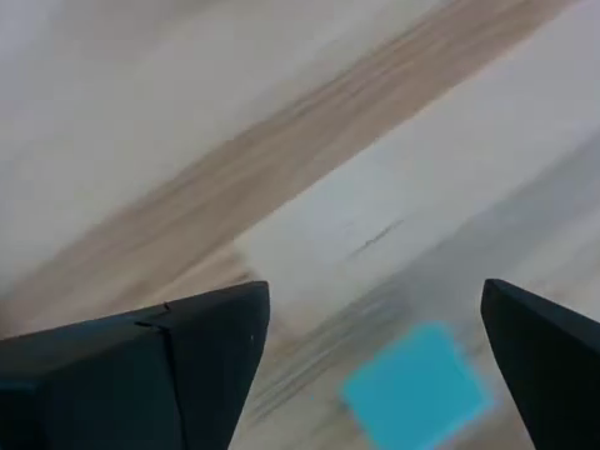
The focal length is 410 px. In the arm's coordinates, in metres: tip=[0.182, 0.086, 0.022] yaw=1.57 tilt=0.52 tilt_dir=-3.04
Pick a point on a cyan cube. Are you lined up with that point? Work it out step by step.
Cyan cube: pixel (415, 386)
Where the gripper would land: (373, 300)
Offset right in the image ≈ 0.015 m
Offset up in the image ≈ -0.030 m
Image right, in the arm's axes = (cos(yaw), sin(yaw)) = (cos(1.57), sin(1.57)) = (0.001, 1.000)
Image up, in the arm's axes = (-sin(yaw), cos(yaw)) = (-1.000, 0.001)
Move = offset right × image right + offset up × image up = 0.015 × (0.001, 1.000) + (-0.030) × (-1.000, 0.001) = (0.030, 0.015) m
Target = tip + move = (0.182, 0.086) + (0.030, 0.015) = (0.212, 0.101) m
Distance to move = √(0.030² + 0.015²) = 0.034 m
Lined up (within 0.02 m)? 0.034 ≥ 0.02, so no
